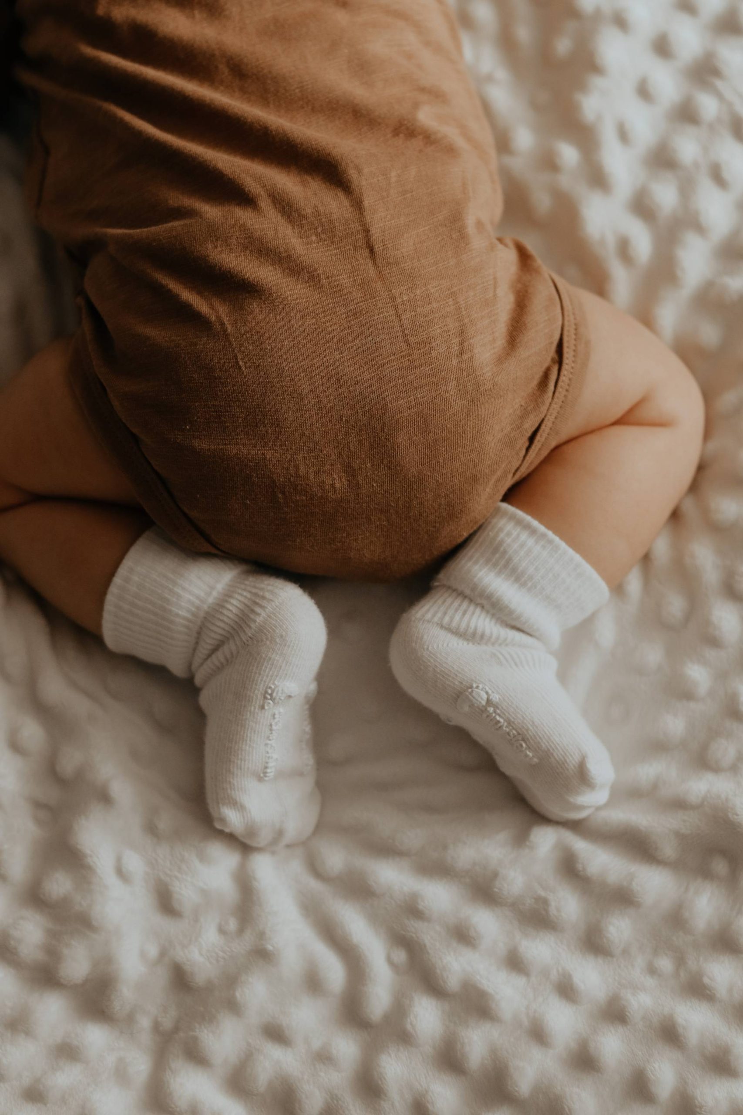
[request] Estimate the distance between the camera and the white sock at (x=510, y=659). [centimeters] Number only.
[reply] 50.0
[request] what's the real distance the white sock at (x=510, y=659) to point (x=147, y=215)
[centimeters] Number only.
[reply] 18.5
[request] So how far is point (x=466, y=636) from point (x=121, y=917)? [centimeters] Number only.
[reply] 14.4
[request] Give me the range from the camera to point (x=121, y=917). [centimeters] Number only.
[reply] 49.0
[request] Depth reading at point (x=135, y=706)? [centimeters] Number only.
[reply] 53.0
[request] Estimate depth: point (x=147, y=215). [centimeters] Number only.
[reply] 48.2
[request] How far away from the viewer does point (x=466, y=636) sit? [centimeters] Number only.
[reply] 50.0
